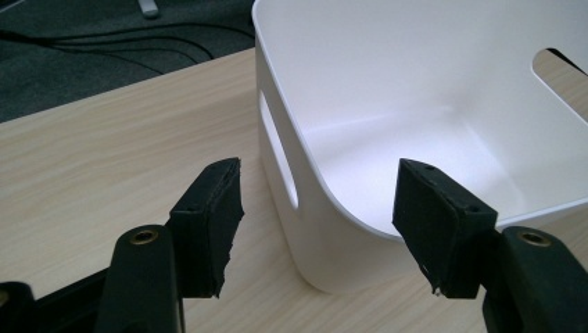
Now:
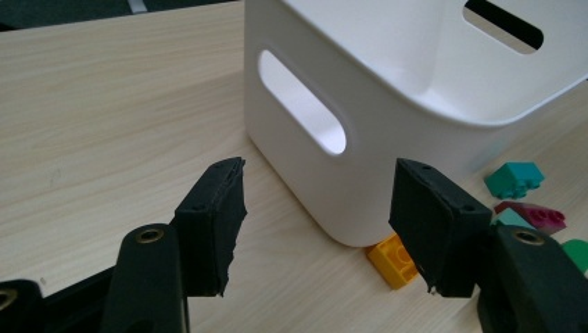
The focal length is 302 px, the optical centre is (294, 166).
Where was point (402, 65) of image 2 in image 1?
[440, 143]
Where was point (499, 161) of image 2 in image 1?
hidden
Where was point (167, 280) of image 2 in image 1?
on the gripper
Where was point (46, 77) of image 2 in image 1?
[21, 195]
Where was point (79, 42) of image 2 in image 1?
[60, 137]
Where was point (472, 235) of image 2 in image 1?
on the gripper
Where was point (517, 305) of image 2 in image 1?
on the gripper
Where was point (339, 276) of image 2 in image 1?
out of view
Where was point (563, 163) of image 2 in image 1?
out of view
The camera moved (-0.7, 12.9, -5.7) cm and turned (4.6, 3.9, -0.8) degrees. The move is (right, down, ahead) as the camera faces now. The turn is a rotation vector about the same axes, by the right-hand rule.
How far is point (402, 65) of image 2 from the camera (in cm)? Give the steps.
Same point in image 1: (440, 143)
Lens distortion: small
With the camera's turn undone = (440, 143) rotated by (-4.6, -3.9, 0.8) degrees = (415, 169)
Disparity in y = 169 - 65 = 104 px
Pixels from centre = 169 - 166 = 3 px
Depth = (focal length * move down - pixels from centre * move ahead) / disparity = (302 * 12.9 - 3 * (-5.7)) / 104 = (3895.8 - (-17.1)) / 104 = 3912.9 / 104 = 37.6 cm
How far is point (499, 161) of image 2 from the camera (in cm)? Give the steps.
Same point in image 1: hidden, so can't triangulate
Depth by eye: about 32.4 cm
